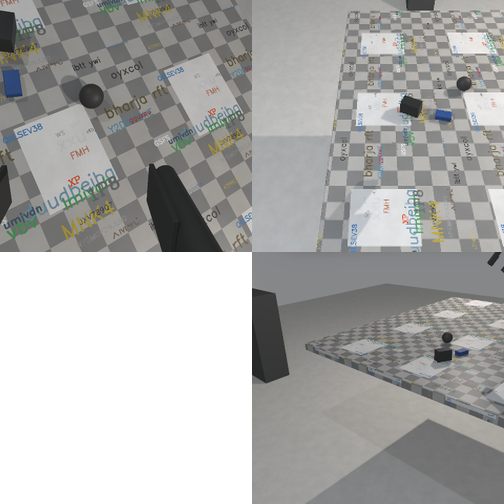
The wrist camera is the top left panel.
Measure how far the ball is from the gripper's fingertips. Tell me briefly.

About 0.28 meters straight-line.

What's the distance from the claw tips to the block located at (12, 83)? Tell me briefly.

Close to 0.32 meters.

